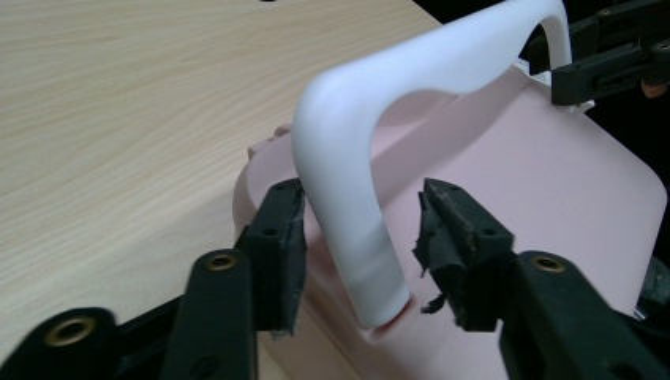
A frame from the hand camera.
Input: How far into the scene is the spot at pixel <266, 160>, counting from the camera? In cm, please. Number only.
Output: 12.6
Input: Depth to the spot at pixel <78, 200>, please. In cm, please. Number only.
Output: 24.7
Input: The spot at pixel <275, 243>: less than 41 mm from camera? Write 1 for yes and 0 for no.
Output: 0
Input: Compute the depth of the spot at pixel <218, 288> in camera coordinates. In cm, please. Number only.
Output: 6.1
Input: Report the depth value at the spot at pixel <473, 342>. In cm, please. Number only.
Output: 9.2
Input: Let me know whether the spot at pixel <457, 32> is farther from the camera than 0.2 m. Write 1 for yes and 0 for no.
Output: 0
